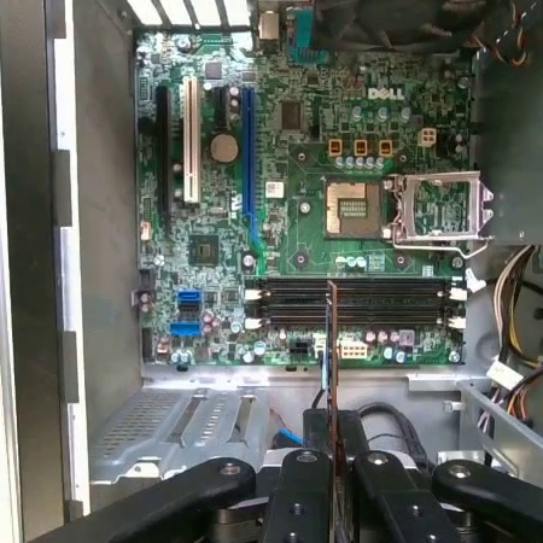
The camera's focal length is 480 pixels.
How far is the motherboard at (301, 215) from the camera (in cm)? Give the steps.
Actual size ≈ 23.9 cm
Opposite edges: (301, 365), (303, 26)
Apparent size = √((303 - 301)² + (365 - 26)²) = 339 px
Depth = focal length · actual size / apparent size = 480 · 23.9 / 339 = 33.8 cm
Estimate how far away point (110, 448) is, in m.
0.255
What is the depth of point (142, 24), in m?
0.336
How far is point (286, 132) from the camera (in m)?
0.350
